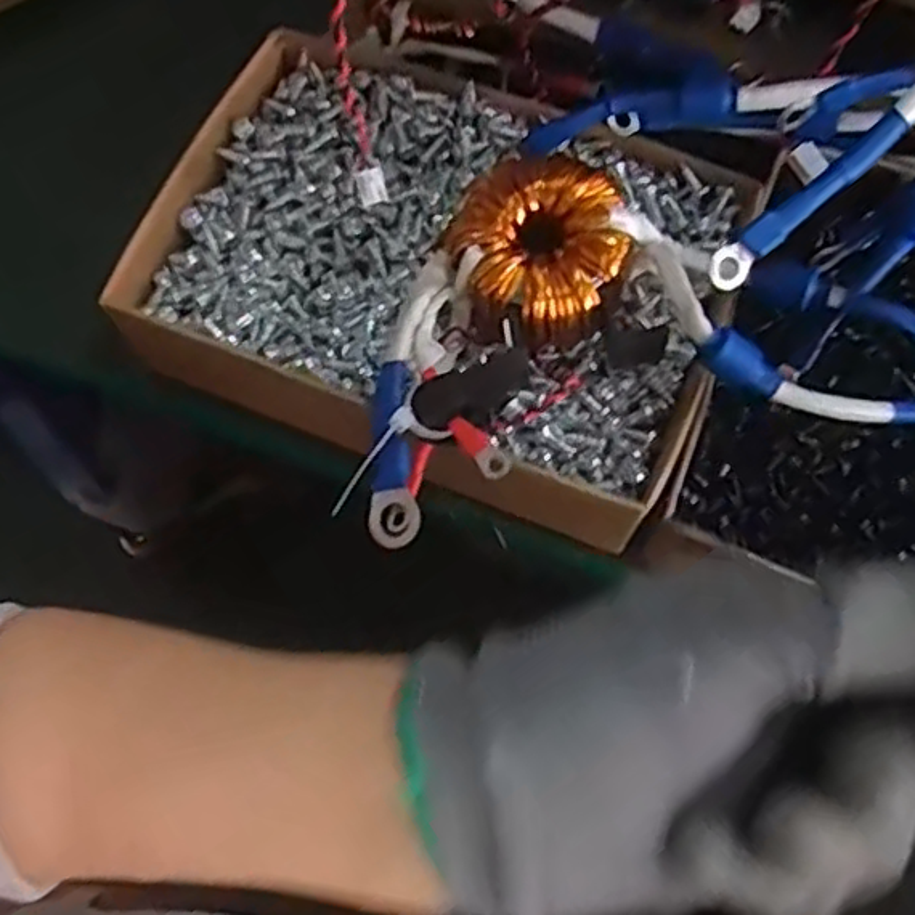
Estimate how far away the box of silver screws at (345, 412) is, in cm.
33.7
